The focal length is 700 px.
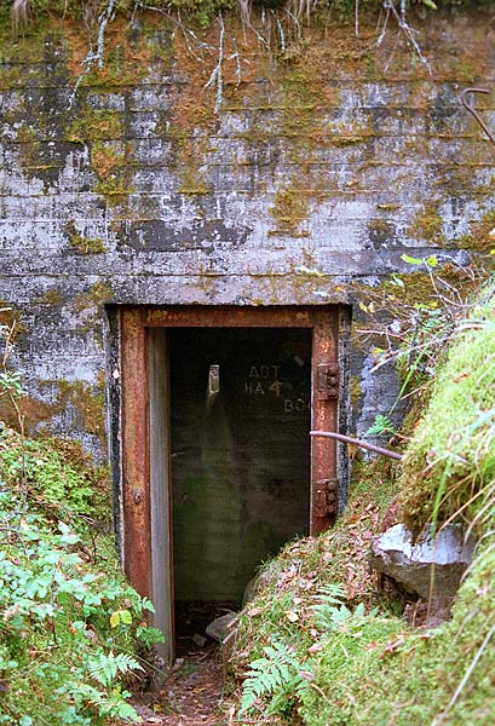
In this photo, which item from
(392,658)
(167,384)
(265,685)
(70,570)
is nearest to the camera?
(392,658)

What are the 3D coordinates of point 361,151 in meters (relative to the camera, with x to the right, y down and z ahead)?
(0.70, -1.29, 4.31)

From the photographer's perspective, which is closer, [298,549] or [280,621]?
[280,621]

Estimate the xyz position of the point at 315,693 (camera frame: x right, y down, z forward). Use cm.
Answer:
(24, 116, 246)

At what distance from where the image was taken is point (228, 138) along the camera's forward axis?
14.3 feet

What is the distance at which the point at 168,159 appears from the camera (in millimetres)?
4391

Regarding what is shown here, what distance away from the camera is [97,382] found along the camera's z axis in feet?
15.1

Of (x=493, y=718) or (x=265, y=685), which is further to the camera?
(x=265, y=685)

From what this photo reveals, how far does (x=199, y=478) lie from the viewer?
25.0ft

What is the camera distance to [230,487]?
7.54m

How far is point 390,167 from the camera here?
4305 millimetres

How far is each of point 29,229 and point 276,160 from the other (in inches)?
64.6

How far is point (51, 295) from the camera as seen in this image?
4.59m

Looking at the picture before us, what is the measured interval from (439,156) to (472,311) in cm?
153

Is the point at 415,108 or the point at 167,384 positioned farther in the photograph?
the point at 167,384

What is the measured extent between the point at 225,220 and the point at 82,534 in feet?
7.12

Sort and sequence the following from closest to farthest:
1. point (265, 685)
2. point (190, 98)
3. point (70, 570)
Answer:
point (265, 685), point (70, 570), point (190, 98)

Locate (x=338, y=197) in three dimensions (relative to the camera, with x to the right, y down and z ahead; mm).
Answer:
(561, -1022, 4352)

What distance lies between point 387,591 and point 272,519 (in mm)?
4572

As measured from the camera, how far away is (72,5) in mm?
4344

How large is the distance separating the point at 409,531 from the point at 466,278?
2179mm

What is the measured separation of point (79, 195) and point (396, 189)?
199 centimetres

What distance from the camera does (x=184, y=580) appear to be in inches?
302
